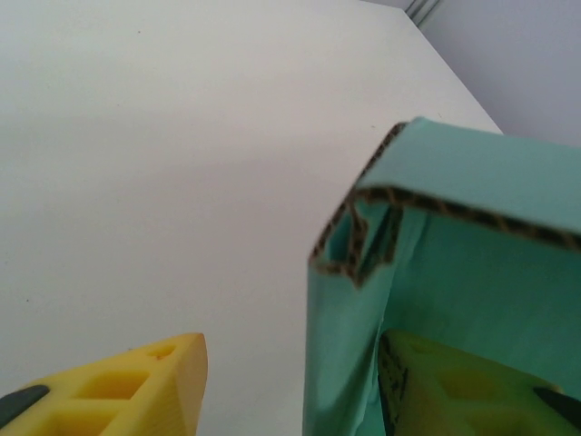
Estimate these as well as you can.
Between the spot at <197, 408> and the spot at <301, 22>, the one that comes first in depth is the spot at <197, 408>.
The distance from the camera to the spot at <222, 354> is 7 inches.
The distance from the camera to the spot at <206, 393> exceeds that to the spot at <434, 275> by 3 inches.
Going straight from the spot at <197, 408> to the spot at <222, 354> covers 4 inches.
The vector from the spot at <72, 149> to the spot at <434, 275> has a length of 8 inches.
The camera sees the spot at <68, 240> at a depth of 7 inches.
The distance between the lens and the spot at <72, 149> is 8 inches.
